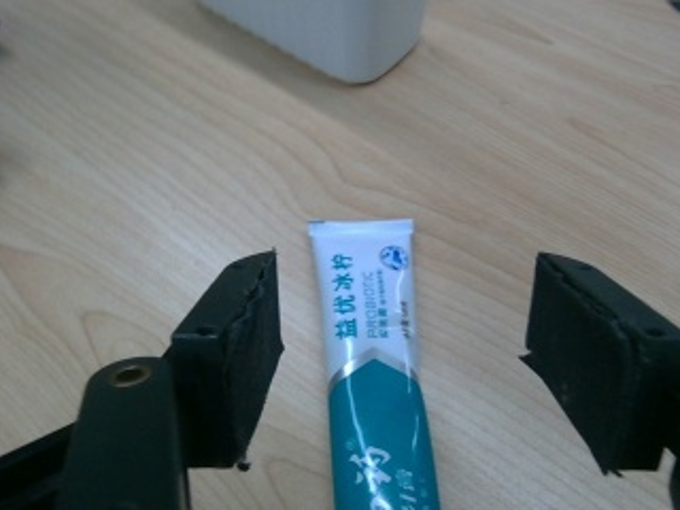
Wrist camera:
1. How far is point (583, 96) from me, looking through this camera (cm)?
25.0 cm
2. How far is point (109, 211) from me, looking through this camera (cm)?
21.8 cm
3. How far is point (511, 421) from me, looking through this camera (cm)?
16.9 cm
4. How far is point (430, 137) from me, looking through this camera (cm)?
23.7 cm
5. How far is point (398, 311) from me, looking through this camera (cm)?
17.7 cm
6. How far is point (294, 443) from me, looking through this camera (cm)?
16.8 cm
